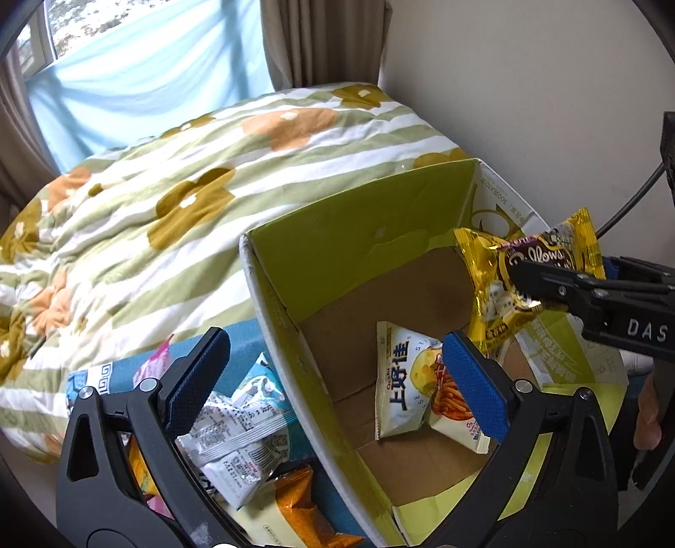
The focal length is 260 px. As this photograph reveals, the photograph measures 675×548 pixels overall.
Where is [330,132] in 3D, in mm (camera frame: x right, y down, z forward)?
(-23, -378, 727)

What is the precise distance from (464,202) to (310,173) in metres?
0.451

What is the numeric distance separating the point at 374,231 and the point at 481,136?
0.779m

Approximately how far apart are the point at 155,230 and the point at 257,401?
0.579 metres

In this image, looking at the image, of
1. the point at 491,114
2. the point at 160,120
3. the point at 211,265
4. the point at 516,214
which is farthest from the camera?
the point at 160,120

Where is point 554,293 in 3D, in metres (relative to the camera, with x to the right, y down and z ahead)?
(0.111, 0.018, 0.098)

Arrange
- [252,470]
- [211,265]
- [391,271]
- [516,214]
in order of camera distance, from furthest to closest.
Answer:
[211,265] → [391,271] → [516,214] → [252,470]

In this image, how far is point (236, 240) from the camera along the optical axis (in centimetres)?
50.8

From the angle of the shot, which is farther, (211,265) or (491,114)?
(491,114)

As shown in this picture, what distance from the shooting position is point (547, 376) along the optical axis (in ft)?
0.661

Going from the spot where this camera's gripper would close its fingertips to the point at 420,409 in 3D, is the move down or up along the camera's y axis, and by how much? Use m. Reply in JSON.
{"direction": "down", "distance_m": 0.086}

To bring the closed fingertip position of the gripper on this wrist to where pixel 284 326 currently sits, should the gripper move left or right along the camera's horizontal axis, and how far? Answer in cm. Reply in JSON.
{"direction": "left", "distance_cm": 3.8}

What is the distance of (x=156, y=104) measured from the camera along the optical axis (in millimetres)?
830

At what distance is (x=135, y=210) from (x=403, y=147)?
0.795 m

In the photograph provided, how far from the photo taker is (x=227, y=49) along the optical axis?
819mm

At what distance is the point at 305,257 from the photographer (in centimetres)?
21.0

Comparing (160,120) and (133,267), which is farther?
(160,120)

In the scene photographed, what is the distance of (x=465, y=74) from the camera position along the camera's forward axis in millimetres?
644

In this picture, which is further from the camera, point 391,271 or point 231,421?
point 391,271

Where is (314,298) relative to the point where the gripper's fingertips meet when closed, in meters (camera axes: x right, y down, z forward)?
(-0.022, 0.004, 0.117)

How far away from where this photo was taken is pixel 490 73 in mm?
556

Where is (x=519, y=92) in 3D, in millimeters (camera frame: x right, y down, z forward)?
(530, -482, 503)

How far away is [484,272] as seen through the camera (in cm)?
13.7

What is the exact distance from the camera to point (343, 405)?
0.703ft

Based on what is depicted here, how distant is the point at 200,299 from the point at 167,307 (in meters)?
0.074

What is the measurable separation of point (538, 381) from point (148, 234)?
82.0 centimetres

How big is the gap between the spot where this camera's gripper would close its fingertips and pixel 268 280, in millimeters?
83
